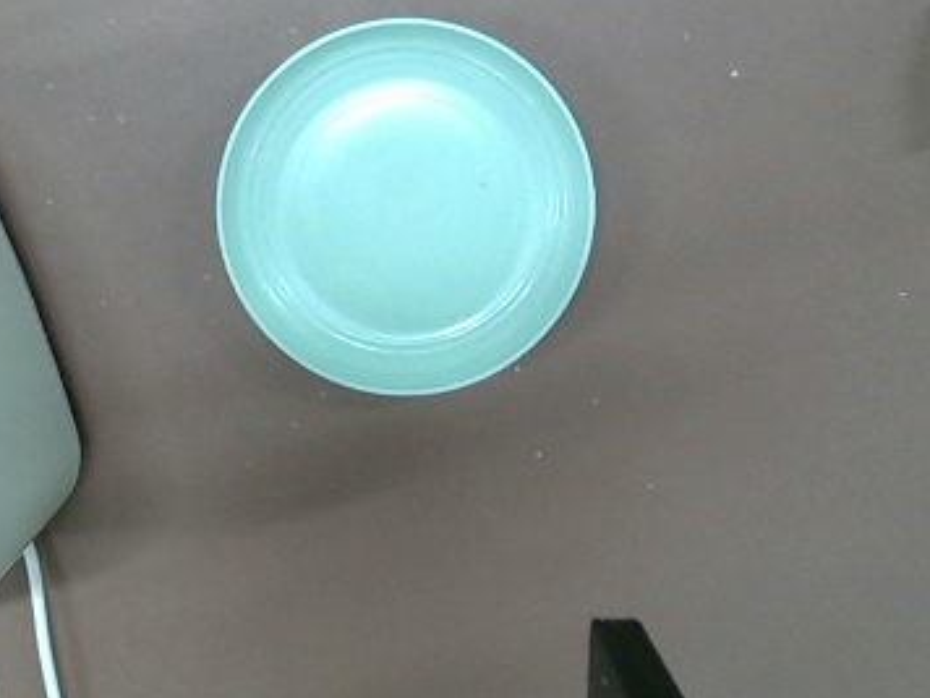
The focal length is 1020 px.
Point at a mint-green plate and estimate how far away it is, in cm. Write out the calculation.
Pixel: (406, 192)
Opposite edges: (218, 206), (594, 206)
Apparent size = 594 - 218 = 376 px
Actual size ≈ 19.8 cm
Depth = focal length × actual size / apparent size = 1020 × 19.8 / 376 = 53.7 cm
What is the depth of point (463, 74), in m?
0.53
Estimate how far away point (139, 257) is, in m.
0.56
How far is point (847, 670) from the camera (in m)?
0.59
